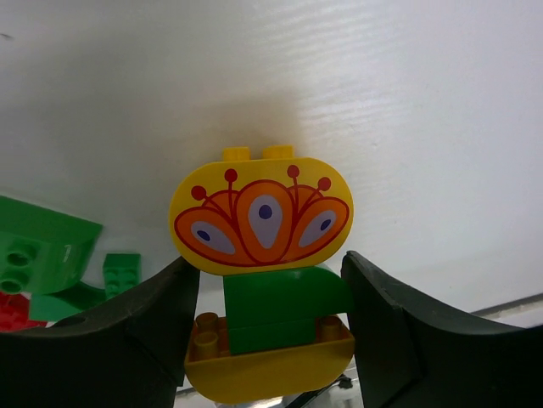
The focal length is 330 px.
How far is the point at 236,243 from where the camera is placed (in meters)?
0.107

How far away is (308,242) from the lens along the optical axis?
0.363 feet

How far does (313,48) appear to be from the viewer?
12.1 centimetres

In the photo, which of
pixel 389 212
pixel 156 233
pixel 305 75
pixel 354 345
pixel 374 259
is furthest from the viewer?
pixel 374 259

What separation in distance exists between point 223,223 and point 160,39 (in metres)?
0.065

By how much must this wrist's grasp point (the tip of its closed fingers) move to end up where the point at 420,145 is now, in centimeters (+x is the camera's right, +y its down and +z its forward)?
(7.0, -5.2, 0.7)

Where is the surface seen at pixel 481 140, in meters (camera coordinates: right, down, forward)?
(0.100, -0.032, 0.161)

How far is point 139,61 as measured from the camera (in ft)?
0.368

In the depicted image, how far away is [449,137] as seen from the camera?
156 mm

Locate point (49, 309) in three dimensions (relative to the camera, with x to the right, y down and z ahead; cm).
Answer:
(-10.4, 4.8, 15.2)

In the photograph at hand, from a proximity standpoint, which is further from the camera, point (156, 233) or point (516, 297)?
point (516, 297)

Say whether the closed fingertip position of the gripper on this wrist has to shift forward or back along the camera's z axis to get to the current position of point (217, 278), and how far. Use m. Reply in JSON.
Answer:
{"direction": "forward", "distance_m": 0.024}

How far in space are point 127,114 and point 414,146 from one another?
124 millimetres

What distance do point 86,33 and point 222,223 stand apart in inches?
2.93

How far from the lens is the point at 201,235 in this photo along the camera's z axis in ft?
0.346

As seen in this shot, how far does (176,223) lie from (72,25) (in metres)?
0.069

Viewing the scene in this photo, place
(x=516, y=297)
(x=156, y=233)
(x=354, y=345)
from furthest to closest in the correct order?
(x=516, y=297)
(x=156, y=233)
(x=354, y=345)

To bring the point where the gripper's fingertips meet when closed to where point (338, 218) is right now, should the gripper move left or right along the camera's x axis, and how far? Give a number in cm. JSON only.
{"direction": "right", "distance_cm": 2.3}

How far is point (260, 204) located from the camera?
0.343ft

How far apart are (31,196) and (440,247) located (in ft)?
0.700

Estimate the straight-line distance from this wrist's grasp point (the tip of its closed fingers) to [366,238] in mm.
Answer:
64

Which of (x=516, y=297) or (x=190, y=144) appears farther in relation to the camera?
(x=516, y=297)

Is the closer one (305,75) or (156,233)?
(305,75)

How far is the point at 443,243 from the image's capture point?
20.1 cm

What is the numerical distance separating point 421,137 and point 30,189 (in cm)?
16.8

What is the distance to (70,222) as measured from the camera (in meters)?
0.139

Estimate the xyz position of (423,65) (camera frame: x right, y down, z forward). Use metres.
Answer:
(0.059, -0.056, 0.132)
